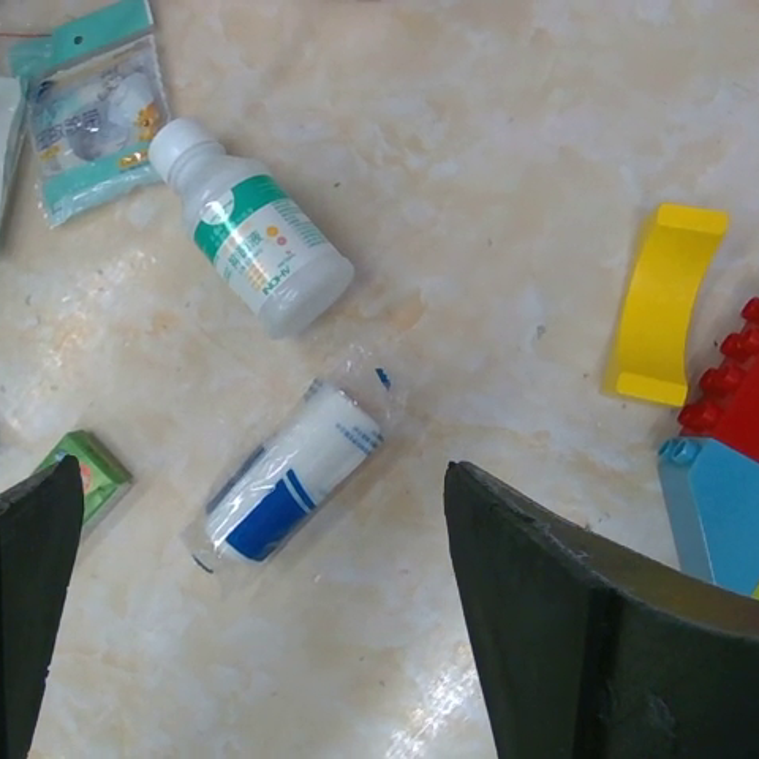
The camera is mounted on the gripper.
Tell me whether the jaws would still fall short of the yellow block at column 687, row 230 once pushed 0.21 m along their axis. no
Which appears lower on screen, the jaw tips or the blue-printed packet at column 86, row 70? In the picture, the jaw tips appear lower than the blue-printed packet at column 86, row 70.
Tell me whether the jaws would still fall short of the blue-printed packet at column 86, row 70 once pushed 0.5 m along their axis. no
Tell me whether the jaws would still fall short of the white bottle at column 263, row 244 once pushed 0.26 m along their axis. no
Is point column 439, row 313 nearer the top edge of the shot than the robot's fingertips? Yes.
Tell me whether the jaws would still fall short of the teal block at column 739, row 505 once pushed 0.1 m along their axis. no
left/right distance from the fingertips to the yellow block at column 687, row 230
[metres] Probably 0.158 m to the right.
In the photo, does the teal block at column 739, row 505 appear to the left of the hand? no
